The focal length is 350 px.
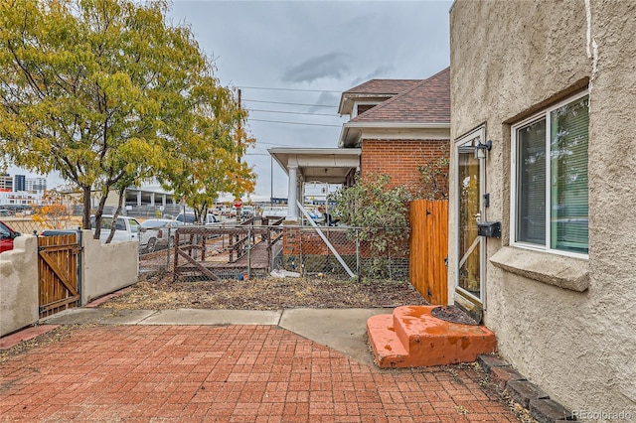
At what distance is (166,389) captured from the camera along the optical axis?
11.1 feet

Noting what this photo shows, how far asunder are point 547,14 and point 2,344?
717 centimetres

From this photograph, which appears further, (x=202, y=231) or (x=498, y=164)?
(x=202, y=231)

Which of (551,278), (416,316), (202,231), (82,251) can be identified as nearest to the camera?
(551,278)

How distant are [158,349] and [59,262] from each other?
2900 mm

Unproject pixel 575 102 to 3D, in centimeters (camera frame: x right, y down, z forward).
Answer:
(212, -89, 286)

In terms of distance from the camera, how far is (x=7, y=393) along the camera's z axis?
3.33 metres

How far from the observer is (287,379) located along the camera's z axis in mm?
3582

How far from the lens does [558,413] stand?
8.89 feet

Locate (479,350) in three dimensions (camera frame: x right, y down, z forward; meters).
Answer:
(1.78, 1.53, 3.84)

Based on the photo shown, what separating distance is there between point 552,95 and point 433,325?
104 inches

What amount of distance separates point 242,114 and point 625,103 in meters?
10.6

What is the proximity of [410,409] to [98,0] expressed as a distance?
9.24 meters

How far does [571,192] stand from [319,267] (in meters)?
6.63

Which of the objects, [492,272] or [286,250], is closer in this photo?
[492,272]

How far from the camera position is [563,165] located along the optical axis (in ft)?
9.88

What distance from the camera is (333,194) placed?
8961 millimetres

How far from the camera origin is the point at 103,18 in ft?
24.7

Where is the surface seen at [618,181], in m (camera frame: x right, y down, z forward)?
(1.96, -0.20, 2.27)

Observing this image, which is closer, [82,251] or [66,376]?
[66,376]

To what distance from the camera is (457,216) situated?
199 inches

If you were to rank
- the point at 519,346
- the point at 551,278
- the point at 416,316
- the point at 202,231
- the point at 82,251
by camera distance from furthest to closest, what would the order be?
the point at 202,231 → the point at 82,251 → the point at 416,316 → the point at 519,346 → the point at 551,278

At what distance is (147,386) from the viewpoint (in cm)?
345
